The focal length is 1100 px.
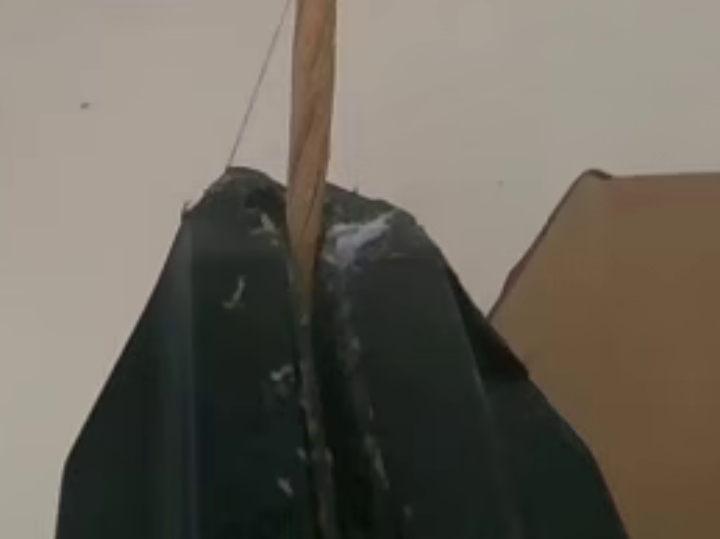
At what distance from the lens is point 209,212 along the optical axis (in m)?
0.081

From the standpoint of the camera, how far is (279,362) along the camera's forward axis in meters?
0.068

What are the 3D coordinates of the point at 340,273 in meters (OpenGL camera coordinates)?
(-0.002, 0.000, -0.076)

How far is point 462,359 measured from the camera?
7.0 cm

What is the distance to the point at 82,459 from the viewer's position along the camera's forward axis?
0.216 feet

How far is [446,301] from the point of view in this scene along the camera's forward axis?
0.244 feet

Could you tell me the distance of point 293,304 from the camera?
73 millimetres

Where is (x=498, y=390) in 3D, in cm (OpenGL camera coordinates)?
(0.8, -0.7, -7.0)

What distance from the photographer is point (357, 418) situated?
0.216 ft

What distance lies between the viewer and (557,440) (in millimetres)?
69

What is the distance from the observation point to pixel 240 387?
0.066 m
